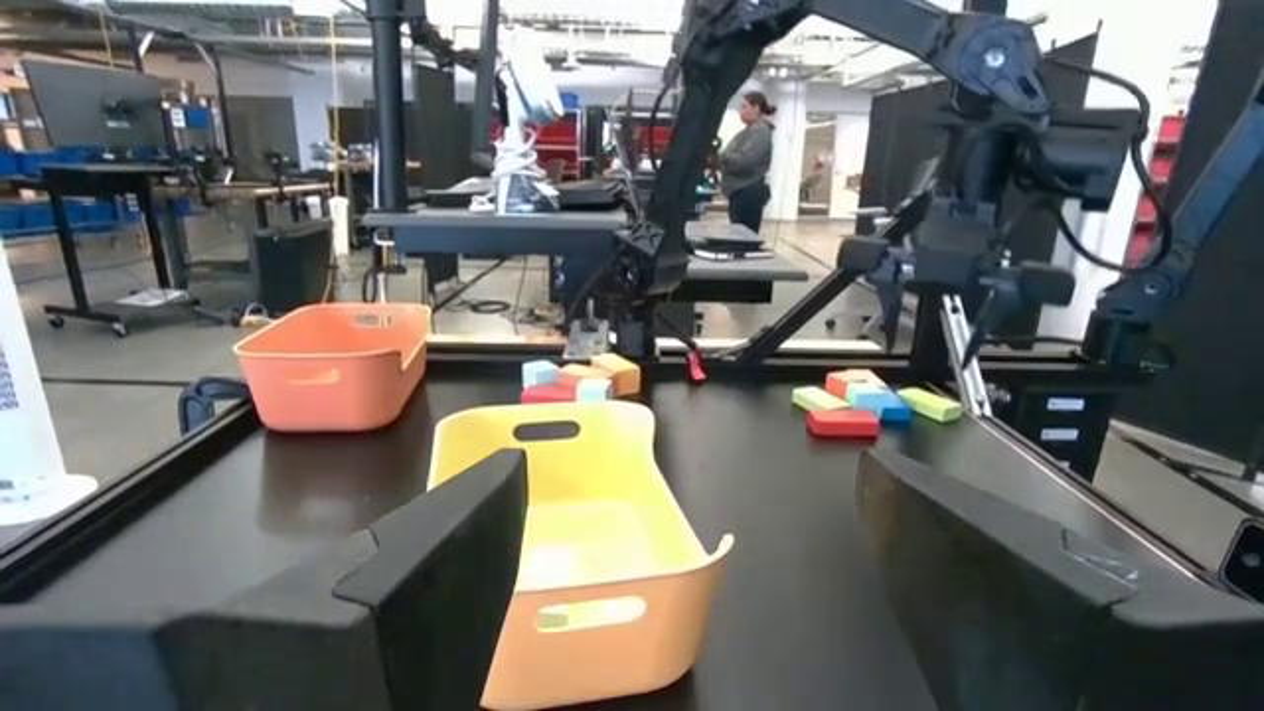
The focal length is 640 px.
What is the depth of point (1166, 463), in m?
2.484
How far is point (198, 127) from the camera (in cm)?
397.3
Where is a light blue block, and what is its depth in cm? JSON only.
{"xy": [542, 368], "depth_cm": 69.5}
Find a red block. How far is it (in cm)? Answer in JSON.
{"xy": [832, 423], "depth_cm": 61.7}
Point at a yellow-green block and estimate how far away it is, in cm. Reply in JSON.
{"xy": [937, 407], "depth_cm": 66.9}
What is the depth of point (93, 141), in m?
3.305
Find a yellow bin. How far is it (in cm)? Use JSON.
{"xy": [638, 579], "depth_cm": 26.6}
